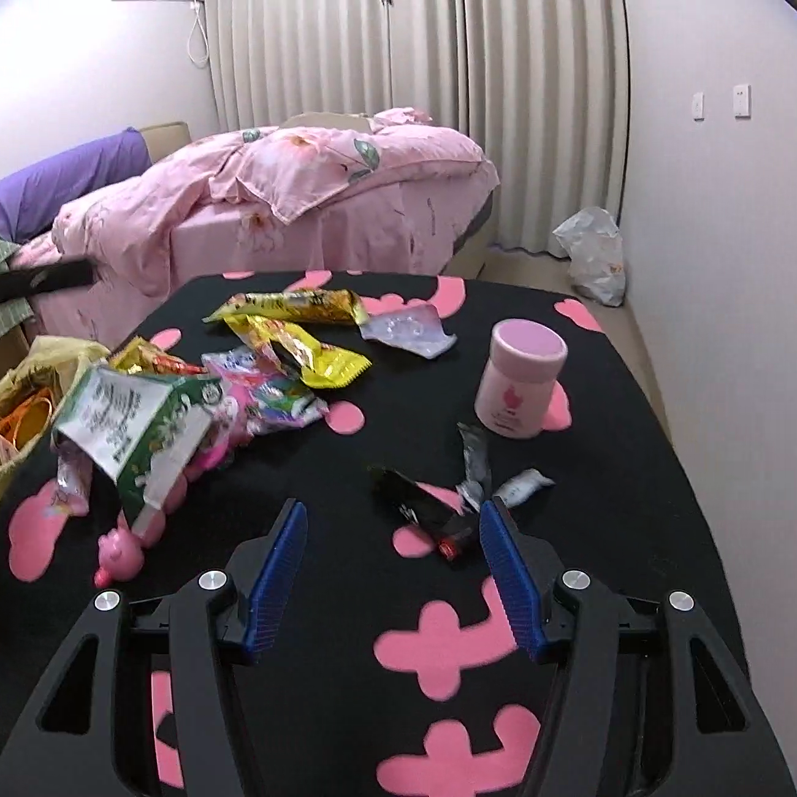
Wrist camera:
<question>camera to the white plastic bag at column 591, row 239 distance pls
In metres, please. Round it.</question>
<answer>1.41 m</answer>
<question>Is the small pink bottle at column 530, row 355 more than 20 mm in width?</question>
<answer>Yep</answer>
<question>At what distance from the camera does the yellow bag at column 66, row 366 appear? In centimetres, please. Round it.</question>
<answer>35 cm</answer>
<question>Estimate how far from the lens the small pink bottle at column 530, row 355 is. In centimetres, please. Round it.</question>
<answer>22 cm</answer>
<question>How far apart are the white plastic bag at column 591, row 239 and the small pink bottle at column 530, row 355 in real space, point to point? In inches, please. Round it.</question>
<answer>64 in</answer>
